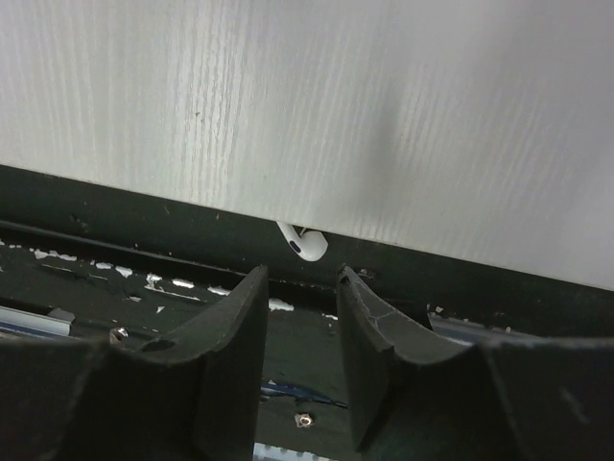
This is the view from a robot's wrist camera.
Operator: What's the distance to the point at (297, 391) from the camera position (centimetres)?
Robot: 22.5 cm.
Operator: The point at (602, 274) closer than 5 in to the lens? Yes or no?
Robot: No.
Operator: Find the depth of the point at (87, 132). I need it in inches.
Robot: 6.9 in.
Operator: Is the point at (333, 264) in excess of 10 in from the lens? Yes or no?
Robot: No.
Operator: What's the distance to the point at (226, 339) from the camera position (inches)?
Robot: 3.1 in.
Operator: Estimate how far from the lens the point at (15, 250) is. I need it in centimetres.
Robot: 20.9 cm.
